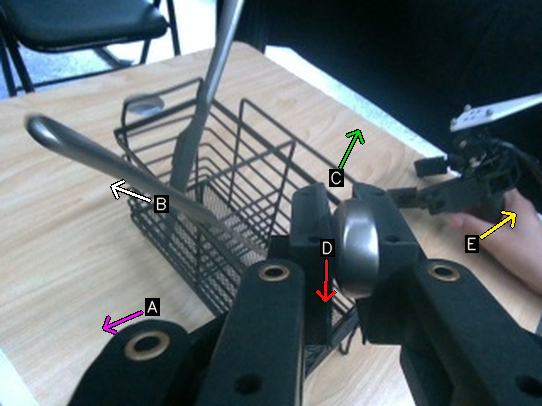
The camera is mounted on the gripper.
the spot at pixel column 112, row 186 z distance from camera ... 392mm
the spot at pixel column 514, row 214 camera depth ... 374mm
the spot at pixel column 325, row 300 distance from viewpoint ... 84mm
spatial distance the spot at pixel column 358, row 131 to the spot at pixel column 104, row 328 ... 408mm
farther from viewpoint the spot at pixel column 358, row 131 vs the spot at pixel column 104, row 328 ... the spot at pixel column 358, row 131
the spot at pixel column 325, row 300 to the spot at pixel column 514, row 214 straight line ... 383mm
